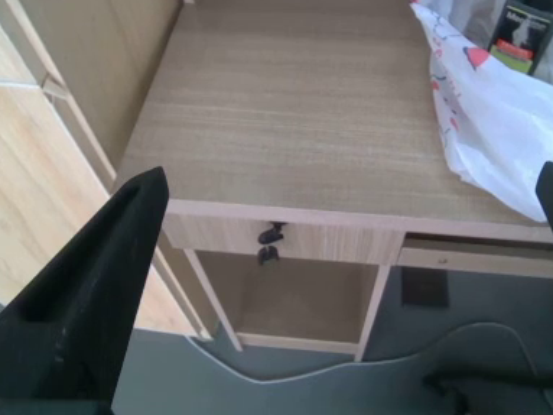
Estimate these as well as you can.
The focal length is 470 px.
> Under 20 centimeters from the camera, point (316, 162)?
no
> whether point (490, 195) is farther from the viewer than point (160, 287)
no
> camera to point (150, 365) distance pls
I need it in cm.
About 110.0 centimeters from the camera.
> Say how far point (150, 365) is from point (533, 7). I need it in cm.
I'd say 99.7 centimeters.
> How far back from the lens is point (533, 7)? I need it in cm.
Close to 48.5 centimeters.
